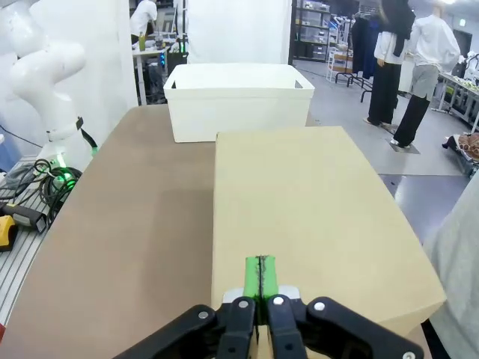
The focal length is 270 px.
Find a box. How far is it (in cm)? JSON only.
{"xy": [213, 97], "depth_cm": 59.4}
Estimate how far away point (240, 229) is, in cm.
24.4
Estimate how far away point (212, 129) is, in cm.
64.5
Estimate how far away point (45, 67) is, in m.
0.539
